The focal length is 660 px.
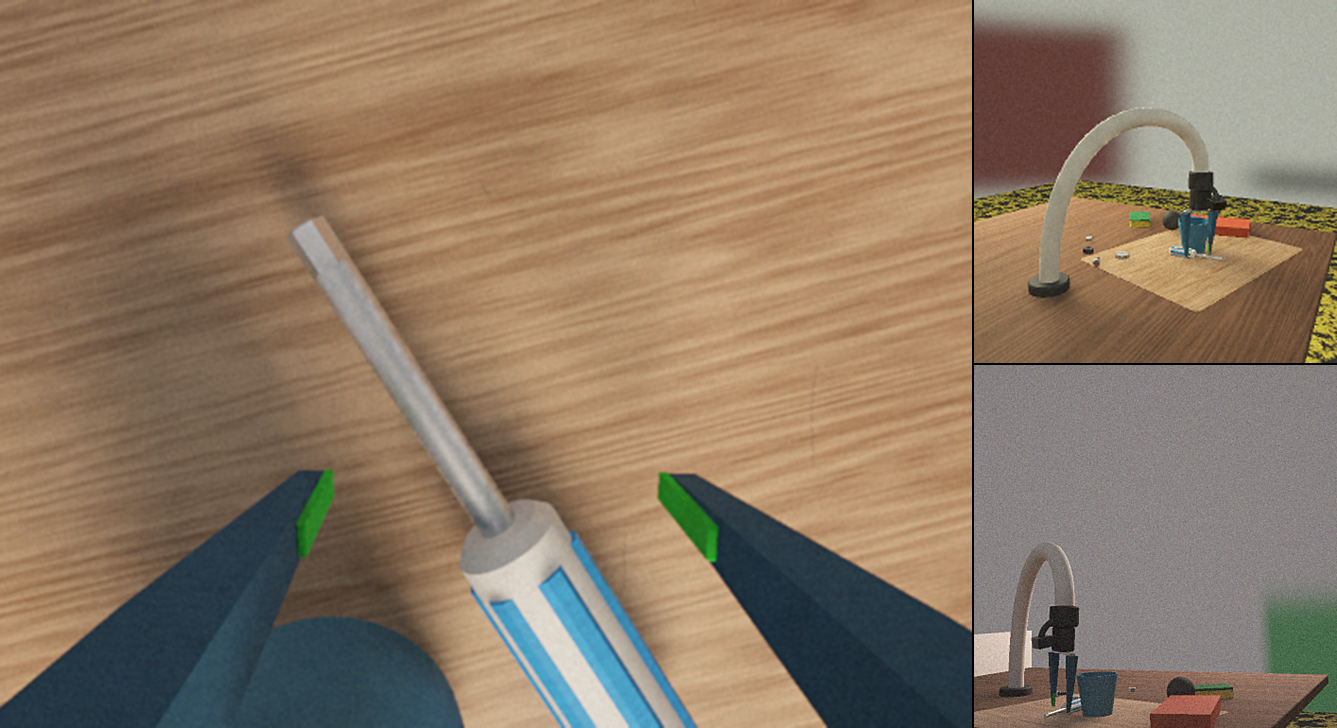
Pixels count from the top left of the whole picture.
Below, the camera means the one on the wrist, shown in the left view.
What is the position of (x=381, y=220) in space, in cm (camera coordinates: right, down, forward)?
(-2.3, -3.1, 14.3)

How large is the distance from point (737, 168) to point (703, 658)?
117 mm

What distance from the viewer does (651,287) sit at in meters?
0.151

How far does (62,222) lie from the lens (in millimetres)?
136

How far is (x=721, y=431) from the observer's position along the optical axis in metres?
0.158

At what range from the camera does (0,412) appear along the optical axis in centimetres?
14.1

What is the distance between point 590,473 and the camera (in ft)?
0.514

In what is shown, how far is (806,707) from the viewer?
0.564ft

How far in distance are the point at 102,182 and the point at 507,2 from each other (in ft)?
0.307

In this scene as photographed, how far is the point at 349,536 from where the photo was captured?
15.3cm

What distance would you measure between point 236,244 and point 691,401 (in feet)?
0.357

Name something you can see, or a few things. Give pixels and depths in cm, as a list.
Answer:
- screwdriver (509, 543): 13.4 cm

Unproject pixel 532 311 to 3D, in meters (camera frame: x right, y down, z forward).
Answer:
(0.010, -0.012, 0.149)

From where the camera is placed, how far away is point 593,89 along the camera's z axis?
0.143 meters

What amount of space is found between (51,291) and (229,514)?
0.063 m
